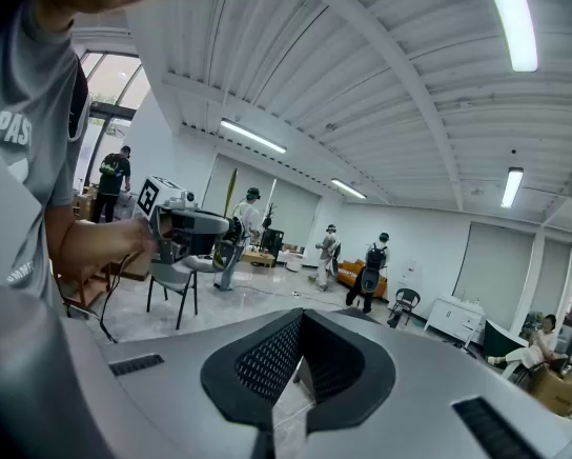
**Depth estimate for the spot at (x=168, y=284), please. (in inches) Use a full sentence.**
The distance from the camera to the spot at (x=168, y=284) is 53.0 in.

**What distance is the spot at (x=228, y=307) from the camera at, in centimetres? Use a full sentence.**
In camera coordinates, the spot at (x=228, y=307) has a depth of 200.1 cm.

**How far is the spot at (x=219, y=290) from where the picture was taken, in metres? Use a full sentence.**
The estimated depth of the spot at (x=219, y=290) from the camera is 2.385 m.

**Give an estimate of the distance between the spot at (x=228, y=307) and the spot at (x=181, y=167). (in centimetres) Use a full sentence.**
From the spot at (x=228, y=307) to the spot at (x=181, y=167) it is 337.1 cm.

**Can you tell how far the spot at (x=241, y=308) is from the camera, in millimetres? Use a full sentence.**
The spot at (x=241, y=308) lies at roughly 2071 mm from the camera.

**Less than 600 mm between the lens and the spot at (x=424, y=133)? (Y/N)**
N.

